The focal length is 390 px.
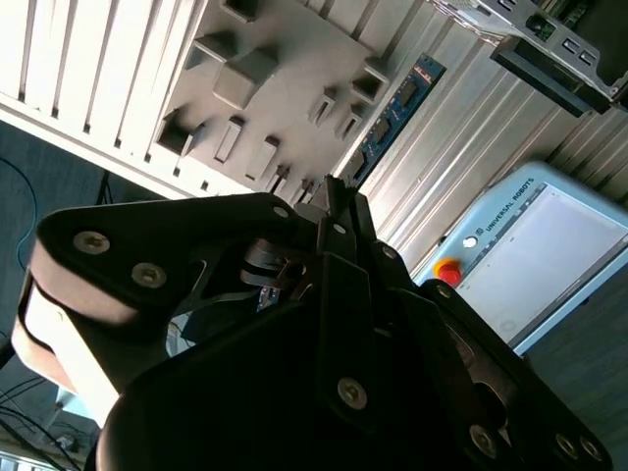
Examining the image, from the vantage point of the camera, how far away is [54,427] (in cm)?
228.1

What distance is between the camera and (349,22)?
1.315 feet

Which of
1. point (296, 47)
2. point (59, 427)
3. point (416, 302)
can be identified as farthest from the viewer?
point (59, 427)

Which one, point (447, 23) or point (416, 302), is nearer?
point (416, 302)

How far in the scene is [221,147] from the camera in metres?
0.468

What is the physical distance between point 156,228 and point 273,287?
40 mm

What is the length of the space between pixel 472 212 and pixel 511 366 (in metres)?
0.400

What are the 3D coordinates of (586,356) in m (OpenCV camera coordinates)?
(1.269, 0.576, 1.783)

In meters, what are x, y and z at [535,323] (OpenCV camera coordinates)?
(0.323, 0.132, 0.560)

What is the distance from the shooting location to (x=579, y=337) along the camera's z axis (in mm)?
1716

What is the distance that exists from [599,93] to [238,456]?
33.6cm

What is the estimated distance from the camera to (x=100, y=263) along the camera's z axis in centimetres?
7.4

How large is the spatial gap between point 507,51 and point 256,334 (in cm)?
29.7

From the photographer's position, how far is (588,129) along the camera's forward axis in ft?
1.447

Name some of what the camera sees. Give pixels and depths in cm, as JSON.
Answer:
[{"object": "ram", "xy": [401, 103], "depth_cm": 15.4}]

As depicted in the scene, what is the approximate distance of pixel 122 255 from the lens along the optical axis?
7.8 cm

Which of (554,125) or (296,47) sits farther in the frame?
(554,125)

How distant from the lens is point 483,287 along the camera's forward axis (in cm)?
53.2
